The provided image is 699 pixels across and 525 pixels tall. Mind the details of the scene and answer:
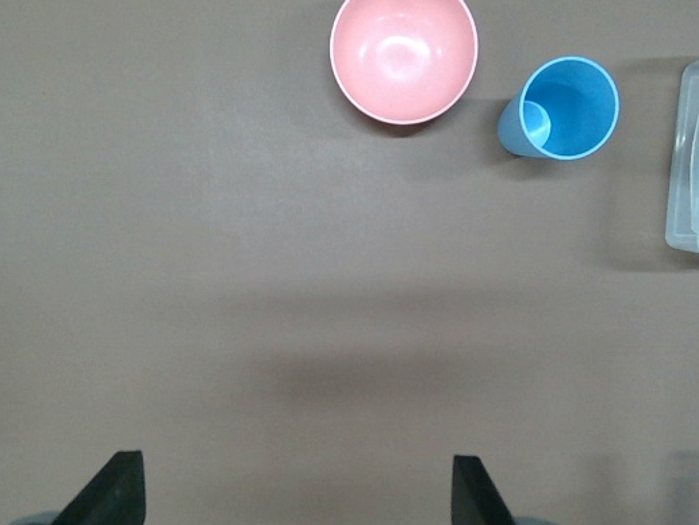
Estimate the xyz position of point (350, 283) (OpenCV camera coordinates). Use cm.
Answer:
(0.1, 2.2, 55.2)

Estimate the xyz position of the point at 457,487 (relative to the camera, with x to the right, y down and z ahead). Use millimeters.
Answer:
(29, 61, 140)

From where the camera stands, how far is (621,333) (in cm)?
56.5

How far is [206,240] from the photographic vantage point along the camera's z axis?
544mm

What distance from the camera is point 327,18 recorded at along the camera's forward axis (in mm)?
526

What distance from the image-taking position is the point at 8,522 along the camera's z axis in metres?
0.57

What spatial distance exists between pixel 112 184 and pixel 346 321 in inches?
11.09

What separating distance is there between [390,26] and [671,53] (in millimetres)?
288

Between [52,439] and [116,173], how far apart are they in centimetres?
30.1

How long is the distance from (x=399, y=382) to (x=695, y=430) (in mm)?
334

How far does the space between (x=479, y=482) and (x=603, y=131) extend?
1.338ft

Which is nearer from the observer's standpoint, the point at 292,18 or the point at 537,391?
the point at 292,18

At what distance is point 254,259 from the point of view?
547 millimetres

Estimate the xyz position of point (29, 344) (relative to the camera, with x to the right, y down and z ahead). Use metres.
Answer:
(-0.346, 0.088, 0.550)

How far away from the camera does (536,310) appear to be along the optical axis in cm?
56.0

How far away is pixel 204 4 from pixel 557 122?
0.37 m

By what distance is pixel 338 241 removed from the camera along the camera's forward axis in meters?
0.55

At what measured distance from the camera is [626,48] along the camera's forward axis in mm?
536

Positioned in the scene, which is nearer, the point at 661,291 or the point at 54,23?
the point at 54,23

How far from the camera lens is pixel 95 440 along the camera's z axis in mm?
562

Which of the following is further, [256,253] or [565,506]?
[565,506]
